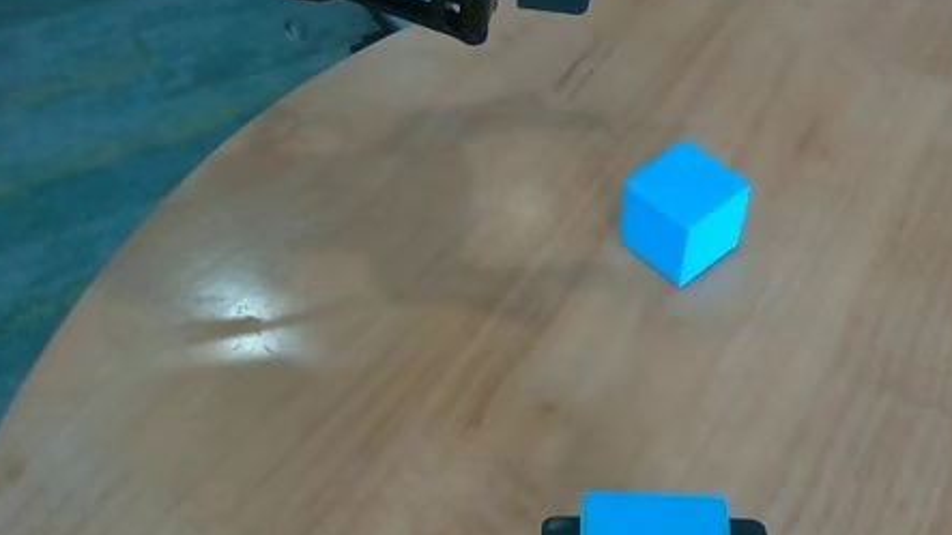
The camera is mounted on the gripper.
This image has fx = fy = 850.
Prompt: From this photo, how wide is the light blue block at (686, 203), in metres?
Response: It measures about 0.042 metres.

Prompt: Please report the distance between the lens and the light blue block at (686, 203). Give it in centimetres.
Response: About 27.6 centimetres.

